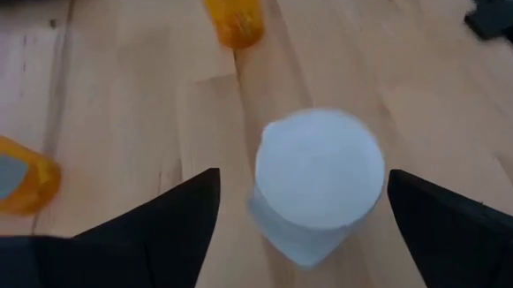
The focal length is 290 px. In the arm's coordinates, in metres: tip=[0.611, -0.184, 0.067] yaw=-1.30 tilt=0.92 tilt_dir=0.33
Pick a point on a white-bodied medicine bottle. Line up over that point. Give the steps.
White-bodied medicine bottle: pixel (318, 173)
Going straight down, the gripper lands at: (311, 184)
Gap right in the image ≈ 0.003 m
Gap up in the image ≈ -0.009 m, after correcting for the viewing angle (in raw pixels, the point is above the landing spot)
Image right, in the arm's axes = (cos(yaw), sin(yaw)) = (cos(-1.30), sin(-1.30)) = (0.267, -0.964)
Image up, in the arm's axes = (-sin(yaw), cos(yaw)) = (0.964, 0.267)
Move = gap right * image right + gap up * image up = 0.003 * (0.267, -0.964) + (-0.009) * (0.964, 0.267) = (-0.008, -0.005) m
New position = tip + move = (0.611, -0.184) + (-0.008, -0.005) = (0.603, -0.189) m
Distance to move = sqrt((-0.008)^2 + (-0.005)^2) = 0.009 m
Lined up to begin with (within 0.02 m)? 0.009 < 0.02, so yes
